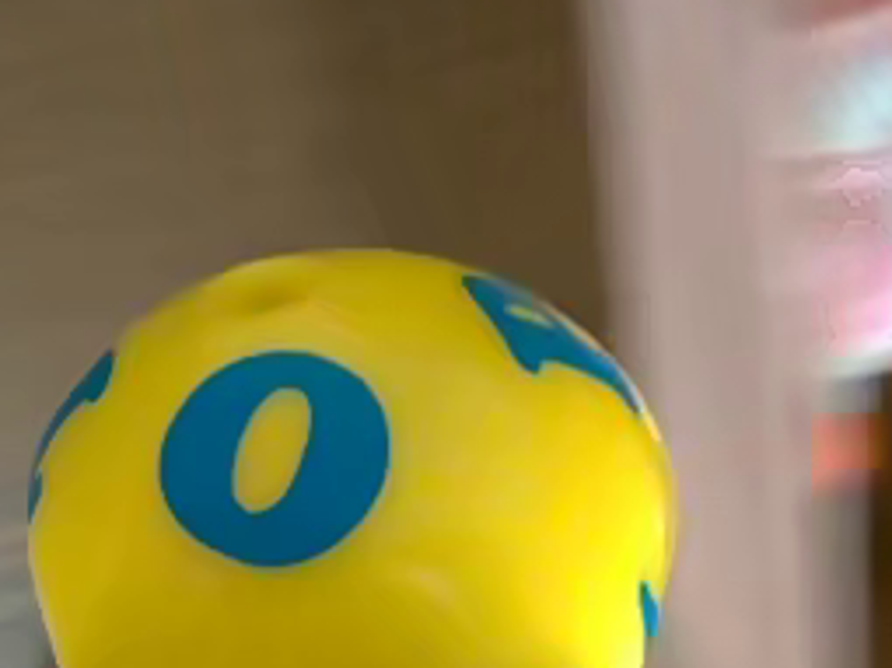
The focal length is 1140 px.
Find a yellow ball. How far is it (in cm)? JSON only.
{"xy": [351, 494], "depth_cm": 6.7}
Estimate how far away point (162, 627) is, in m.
0.068
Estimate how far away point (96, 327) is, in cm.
28.1
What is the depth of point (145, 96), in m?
0.266
